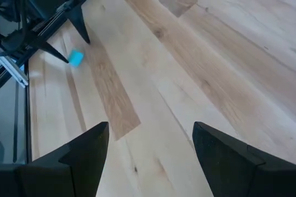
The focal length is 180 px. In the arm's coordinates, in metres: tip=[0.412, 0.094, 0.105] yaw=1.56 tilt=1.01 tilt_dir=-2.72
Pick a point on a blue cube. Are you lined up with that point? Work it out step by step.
Blue cube: at (75, 57)
Where the gripper would land if lowered straight down: (201, 159)
Gap right in the picture: about -0.217 m
Gap up in the picture: about 0.230 m
Picture right, in the arm's axes = (cos(yaw), sin(yaw)) = (cos(1.56), sin(1.56)) = (0.011, 1.000)
Picture up, in the arm's axes = (-sin(yaw), cos(yaw)) = (-1.000, 0.011)
Move = gap right * picture right + gap up * picture up = -0.217 * (0.011, 1.000) + 0.230 * (-1.000, 0.011) = (-0.232, -0.214) m
New position = tip + move = (0.412, 0.094) + (-0.232, -0.214) = (0.180, -0.120) m
Distance to move = sqrt((-0.232)^2 + (-0.214)^2) = 0.316 m
Lined up (within 0.02 m)? 0.316 >= 0.02, so no
